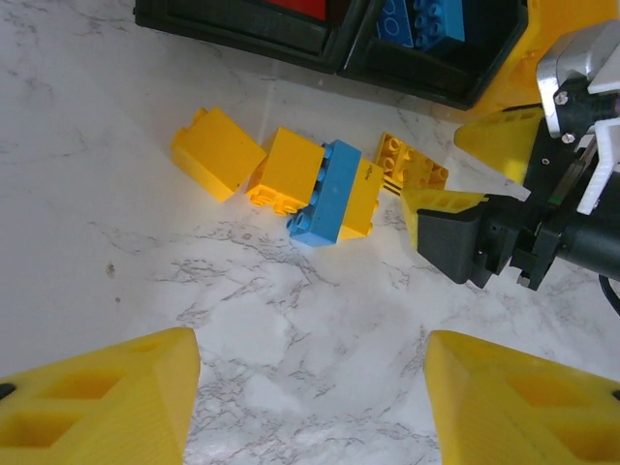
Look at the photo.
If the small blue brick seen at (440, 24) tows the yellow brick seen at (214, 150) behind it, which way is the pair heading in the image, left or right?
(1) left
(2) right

2

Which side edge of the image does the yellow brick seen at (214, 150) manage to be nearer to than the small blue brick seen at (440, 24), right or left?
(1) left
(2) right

1

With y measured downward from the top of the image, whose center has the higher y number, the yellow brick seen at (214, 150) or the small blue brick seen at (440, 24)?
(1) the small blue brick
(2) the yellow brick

2

